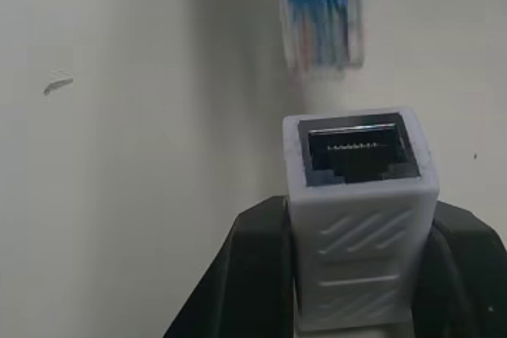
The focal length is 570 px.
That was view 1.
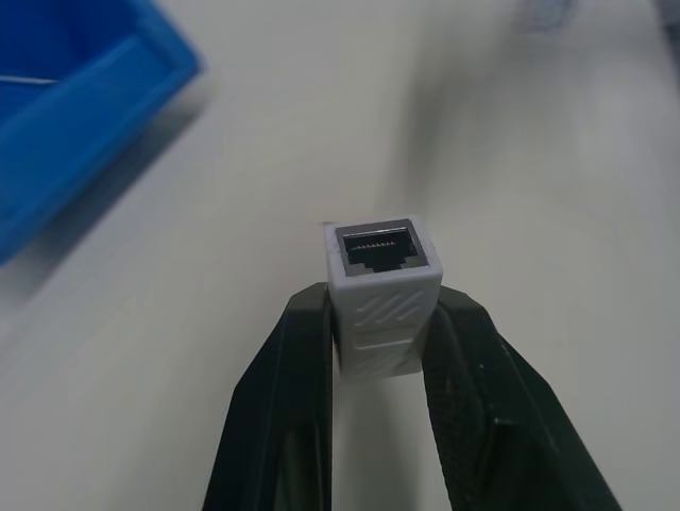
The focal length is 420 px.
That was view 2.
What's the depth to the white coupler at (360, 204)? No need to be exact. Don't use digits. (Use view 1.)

Eight centimetres

